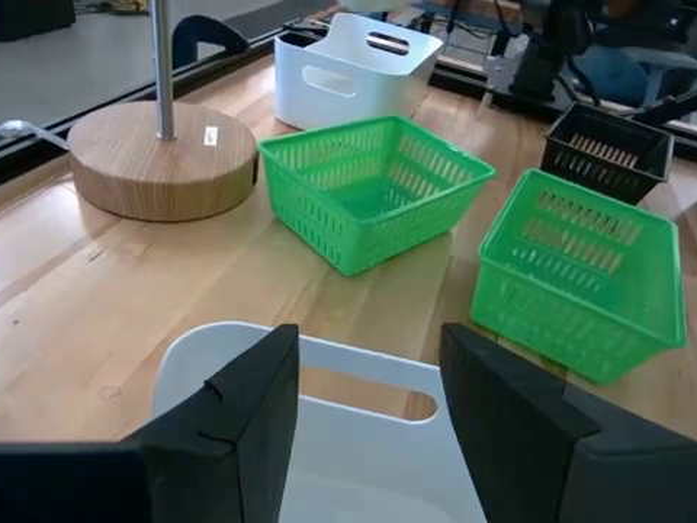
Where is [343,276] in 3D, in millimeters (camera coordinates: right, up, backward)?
(-4, -11, -330)

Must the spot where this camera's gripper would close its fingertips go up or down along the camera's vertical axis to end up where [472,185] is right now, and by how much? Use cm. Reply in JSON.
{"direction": "up", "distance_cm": 7.7}

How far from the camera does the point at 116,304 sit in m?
0.273

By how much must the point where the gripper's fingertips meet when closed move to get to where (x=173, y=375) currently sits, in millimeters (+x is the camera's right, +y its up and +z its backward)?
(-67, -19, -50)

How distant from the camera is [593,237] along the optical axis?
14.95 inches

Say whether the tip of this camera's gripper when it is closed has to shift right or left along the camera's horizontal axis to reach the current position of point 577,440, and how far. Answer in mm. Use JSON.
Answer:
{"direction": "right", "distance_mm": 22}

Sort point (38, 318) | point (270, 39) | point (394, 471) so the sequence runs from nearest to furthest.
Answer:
1. point (394, 471)
2. point (38, 318)
3. point (270, 39)

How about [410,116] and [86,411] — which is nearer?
[86,411]

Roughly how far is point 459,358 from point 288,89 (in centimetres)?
42.8

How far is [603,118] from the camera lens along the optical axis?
54.8 cm

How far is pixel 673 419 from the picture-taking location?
285 mm

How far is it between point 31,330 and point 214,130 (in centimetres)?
21.5

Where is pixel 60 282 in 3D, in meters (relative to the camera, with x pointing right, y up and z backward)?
(-0.175, -0.013, -0.277)

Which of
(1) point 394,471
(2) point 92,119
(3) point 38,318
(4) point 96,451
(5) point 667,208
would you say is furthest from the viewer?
(5) point 667,208

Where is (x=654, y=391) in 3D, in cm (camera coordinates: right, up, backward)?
(19.3, -8.2, -30.0)

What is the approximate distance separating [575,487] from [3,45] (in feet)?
12.292

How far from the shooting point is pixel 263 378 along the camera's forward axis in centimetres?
7.5

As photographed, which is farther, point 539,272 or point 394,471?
point 539,272

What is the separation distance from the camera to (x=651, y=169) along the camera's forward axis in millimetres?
498

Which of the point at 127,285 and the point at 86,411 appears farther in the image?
the point at 127,285

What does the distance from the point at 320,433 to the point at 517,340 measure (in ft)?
0.529

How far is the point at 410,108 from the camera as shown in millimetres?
539

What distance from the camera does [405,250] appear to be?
0.366 metres

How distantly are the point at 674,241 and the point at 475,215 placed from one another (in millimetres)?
152

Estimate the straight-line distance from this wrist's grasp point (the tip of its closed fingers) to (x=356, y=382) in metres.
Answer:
0.160

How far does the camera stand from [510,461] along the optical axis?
74mm

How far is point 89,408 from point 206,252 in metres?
0.131
